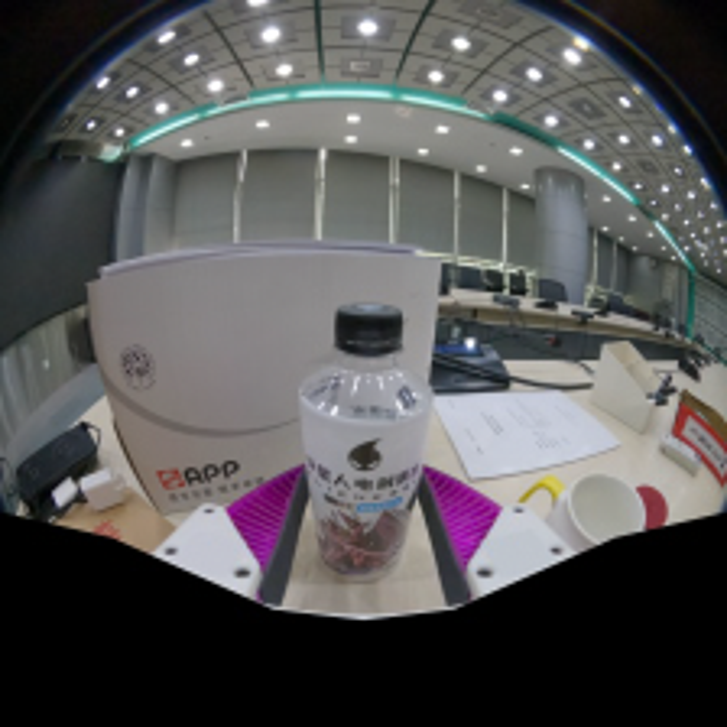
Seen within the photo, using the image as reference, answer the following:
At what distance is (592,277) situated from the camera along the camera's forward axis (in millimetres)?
6131

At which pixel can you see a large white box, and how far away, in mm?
[212, 374], 181 mm

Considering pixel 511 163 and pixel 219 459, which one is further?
pixel 511 163

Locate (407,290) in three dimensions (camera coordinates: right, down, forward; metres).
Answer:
(0.038, -0.064, 0.248)

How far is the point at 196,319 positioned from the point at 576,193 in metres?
5.259

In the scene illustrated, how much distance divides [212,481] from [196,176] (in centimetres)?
555.4

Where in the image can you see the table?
(488, 488)

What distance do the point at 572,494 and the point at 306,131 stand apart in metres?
4.762

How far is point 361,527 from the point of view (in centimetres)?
12.0

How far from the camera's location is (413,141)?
340.8 centimetres

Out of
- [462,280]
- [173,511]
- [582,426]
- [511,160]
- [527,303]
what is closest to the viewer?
[173,511]

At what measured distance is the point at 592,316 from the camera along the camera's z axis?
1681mm

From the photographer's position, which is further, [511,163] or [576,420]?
[511,163]

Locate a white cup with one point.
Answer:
(605,511)

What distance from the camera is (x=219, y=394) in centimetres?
18.8

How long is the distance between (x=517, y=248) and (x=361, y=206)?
366.2 cm

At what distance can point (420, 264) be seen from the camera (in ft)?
0.808

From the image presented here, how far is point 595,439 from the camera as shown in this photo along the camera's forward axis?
0.312 meters

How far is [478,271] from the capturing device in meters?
4.993

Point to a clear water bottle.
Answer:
(365,439)

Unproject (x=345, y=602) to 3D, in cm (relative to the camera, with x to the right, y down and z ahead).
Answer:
(-1.4, 17.2, 14.6)
